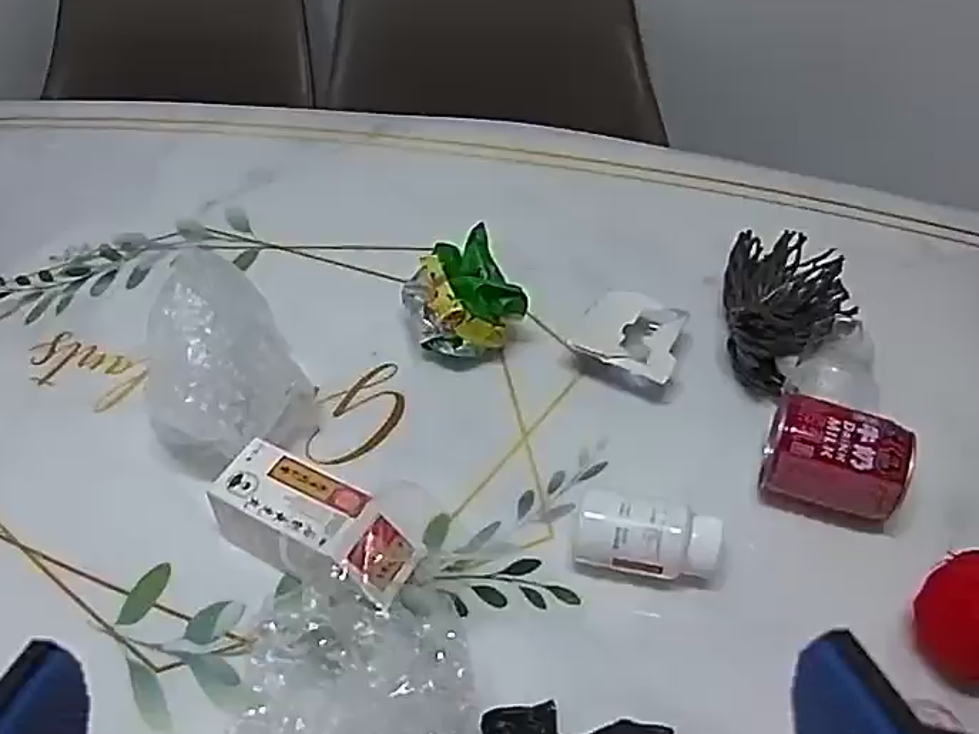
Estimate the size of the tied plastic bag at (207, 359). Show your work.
Actual span ≈ 11.3 cm
Opposite edges: (165, 280), (250, 439)
Span in the image = √((250 − 165)² + (439 − 280)²) = 180 px
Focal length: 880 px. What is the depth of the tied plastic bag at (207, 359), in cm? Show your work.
Distance from the camera = focal length × actual span ÷ span in the image = 880 × 11.3 ÷ 180 = 55.2 cm
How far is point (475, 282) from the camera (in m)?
0.578
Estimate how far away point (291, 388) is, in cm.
55.4
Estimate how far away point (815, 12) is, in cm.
110.8
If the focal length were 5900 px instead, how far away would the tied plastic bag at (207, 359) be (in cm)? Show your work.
Distance from the camera = focal length × actual span ÷ span in the image = 5900 × 11.3 ÷ 180 = 370.4 cm
